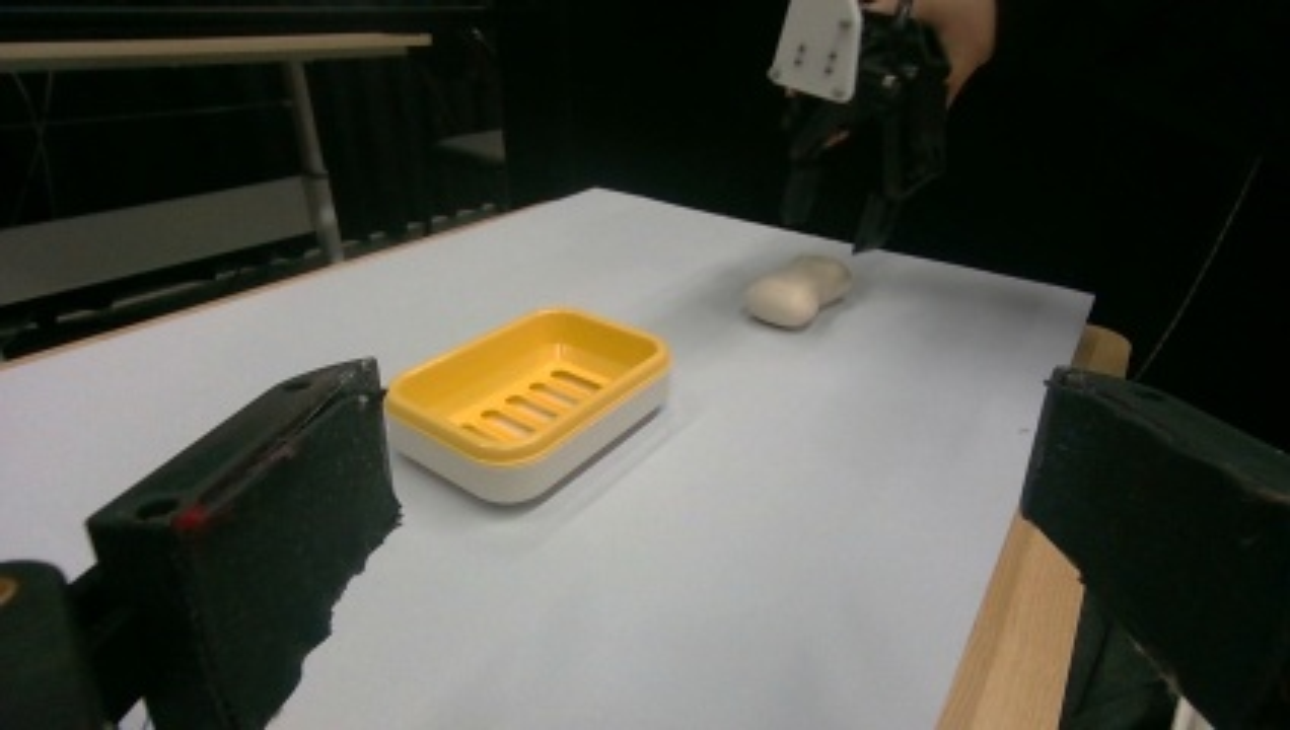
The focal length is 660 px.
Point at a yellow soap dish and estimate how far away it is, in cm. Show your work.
Position in the image: (530, 399)
Endpoints: (417, 463), (661, 341)
Span in the image = √((661 - 417)² + (463 - 341)²) = 273 px
Actual span ≈ 13.6 cm
Distance from the camera = focal length · actual span / span in the image = 660 · 13.6 / 273 = 32.9 cm
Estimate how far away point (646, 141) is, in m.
1.04
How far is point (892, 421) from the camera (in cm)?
35.7
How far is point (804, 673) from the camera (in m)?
0.22
